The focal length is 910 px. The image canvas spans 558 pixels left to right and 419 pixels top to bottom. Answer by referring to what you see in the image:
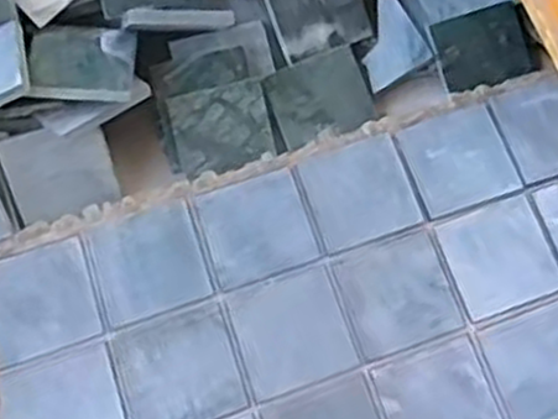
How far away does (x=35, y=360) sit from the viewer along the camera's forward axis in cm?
42.2

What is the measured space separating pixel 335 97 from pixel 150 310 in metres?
0.137

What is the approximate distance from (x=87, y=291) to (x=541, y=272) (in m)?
0.210

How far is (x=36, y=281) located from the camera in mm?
436

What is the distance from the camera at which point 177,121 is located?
1.472 feet

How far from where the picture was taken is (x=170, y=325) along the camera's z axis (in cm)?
42.6

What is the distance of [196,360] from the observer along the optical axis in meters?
0.421

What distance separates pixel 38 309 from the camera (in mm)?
431

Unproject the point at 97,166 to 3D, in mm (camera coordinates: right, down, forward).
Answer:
(-86, -22, 445)

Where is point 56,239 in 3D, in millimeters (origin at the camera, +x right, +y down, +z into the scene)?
(-103, 13, 441)

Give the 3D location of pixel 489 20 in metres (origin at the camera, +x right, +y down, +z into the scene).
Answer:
(0.109, -0.098, 0.457)

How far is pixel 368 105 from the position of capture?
0.457 metres

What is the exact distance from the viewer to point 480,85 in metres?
0.451

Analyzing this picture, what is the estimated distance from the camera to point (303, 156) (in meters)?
0.444
